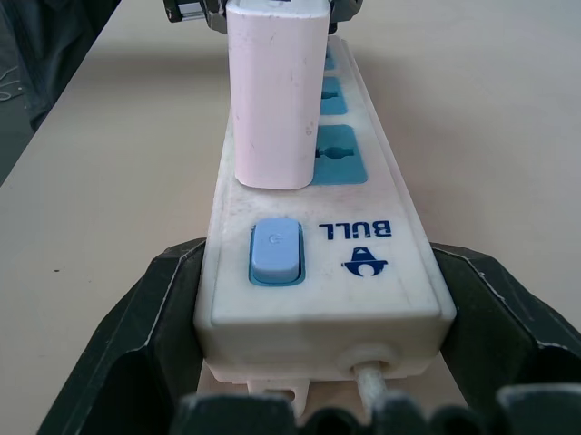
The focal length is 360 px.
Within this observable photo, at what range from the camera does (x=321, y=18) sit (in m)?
0.077

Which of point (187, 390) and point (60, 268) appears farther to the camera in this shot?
point (60, 268)

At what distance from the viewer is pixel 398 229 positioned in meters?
0.089

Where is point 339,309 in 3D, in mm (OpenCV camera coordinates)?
(11, 19, 74)

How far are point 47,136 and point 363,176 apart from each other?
16.2 centimetres

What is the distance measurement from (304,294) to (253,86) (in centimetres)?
4.9

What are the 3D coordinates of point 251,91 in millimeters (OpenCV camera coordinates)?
(-8, -30, 84)

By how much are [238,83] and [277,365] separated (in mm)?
66

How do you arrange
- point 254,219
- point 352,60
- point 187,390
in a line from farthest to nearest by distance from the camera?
1. point 352,60
2. point 254,219
3. point 187,390

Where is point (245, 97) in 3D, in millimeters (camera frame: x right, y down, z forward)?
(-10, -29, 86)

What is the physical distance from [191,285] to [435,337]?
5.3 centimetres

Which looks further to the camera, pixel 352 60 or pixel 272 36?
pixel 352 60

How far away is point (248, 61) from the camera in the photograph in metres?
0.080

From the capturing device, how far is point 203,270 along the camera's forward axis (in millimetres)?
81

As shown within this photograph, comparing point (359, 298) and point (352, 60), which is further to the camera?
point (352, 60)

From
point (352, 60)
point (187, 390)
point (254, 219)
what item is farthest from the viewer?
point (352, 60)

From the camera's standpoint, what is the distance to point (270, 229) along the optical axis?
86 mm

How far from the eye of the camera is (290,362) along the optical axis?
0.081 m

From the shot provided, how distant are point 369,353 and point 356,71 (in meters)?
0.127

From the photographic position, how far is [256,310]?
73 mm

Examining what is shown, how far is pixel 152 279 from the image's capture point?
69mm

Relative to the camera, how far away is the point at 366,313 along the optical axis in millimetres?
73

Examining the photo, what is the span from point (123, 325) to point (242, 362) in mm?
30
